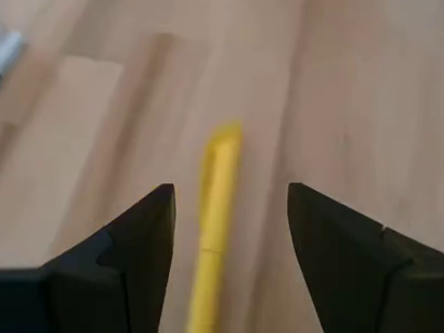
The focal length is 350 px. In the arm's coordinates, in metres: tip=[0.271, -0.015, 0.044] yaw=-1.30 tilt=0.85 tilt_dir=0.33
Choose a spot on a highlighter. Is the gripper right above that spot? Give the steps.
Highlighter: at (216, 227)
Going straight down, the gripper lands at: (233, 240)
Gap right in the image ≈ -0.007 m
Gap up in the image ≈ 0.003 m
Image right, in the arm's axes = (cos(yaw), sin(yaw)) = (cos(-1.30), sin(-1.30)) = (0.267, -0.964)
Image up, in the arm's axes = (-sin(yaw), cos(yaw)) = (0.964, 0.267)
Move = gap right · image right + gap up · image up = -0.007 · (0.267, -0.964) + 0.003 · (0.964, 0.267) = (0.001, 0.008) m
Target = tip + move = (0.271, -0.015) + (0.001, 0.008) = (0.272, -0.007) m
Distance to move = √(0.001² + 0.008²) = 0.008 m
Lined up (within 0.02 m)? 0.008 < 0.02, so yes
